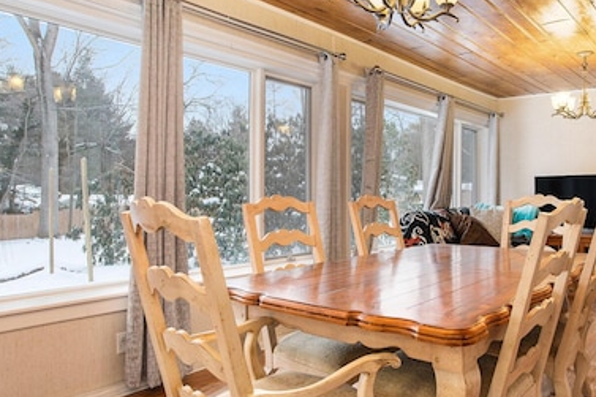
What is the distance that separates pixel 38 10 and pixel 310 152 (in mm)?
1941

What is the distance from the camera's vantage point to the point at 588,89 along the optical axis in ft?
18.3

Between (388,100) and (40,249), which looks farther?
(388,100)

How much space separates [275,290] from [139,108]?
1462 mm

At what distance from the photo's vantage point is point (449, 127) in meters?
4.96

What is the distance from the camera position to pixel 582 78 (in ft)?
16.6

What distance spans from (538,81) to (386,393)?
492 centimetres

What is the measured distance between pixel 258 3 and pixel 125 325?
217cm

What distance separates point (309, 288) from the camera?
5.55 feet

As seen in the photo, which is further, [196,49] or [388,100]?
[388,100]

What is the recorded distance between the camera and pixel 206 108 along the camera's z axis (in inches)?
131

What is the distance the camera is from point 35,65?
264cm

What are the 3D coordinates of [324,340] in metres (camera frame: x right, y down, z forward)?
(0.12, 0.57, 1.94)

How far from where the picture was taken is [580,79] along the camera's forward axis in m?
5.13

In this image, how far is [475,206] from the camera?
18.1 ft

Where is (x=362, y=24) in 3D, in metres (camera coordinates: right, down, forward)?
(0.51, -1.33, 3.71)

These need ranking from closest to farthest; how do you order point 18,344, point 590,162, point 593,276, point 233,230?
point 593,276 → point 18,344 → point 233,230 → point 590,162

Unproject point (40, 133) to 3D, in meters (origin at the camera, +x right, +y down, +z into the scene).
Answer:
(-1.25, -0.32, 2.65)

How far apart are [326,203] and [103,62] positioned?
167cm

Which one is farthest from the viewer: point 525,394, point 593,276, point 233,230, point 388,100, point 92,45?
point 388,100

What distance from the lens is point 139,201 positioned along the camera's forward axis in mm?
1233

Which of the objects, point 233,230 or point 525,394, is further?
point 233,230

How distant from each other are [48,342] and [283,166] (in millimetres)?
1883
